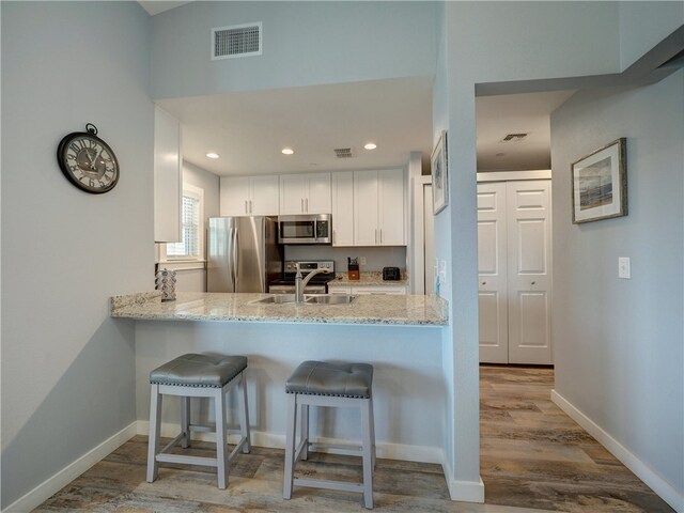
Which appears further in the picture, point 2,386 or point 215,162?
point 215,162

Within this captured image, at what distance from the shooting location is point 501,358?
11.0 ft

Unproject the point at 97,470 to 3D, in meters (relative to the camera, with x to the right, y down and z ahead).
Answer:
(-1.35, 1.19, 1.75)

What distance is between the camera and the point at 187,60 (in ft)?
6.98

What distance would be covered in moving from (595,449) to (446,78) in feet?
7.73

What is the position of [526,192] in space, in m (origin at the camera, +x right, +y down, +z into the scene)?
(1.90, -0.66, 3.27)

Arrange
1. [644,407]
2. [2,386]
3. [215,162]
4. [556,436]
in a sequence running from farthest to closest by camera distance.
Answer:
[215,162] → [556,436] → [644,407] → [2,386]

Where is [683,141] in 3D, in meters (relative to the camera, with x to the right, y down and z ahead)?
(1.56, -0.52, 1.45)

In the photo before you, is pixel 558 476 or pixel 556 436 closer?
pixel 558 476

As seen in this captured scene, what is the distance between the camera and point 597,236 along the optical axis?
2025 millimetres

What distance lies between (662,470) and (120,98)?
11.9ft

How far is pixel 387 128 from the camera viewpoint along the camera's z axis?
8.86 feet

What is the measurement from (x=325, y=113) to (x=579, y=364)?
8.54 ft

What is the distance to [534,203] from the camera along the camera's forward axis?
3.27m

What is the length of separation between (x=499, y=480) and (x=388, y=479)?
0.59 m

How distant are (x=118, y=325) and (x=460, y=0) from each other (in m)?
2.64

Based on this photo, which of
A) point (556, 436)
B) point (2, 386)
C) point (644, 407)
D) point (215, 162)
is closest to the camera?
point (2, 386)

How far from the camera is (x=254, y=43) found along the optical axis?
204 centimetres

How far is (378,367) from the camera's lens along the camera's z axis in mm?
1850

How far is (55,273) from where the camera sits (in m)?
1.59

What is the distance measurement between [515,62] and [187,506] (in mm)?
2634

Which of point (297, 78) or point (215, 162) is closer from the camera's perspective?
point (297, 78)

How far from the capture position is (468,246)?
4.99 ft
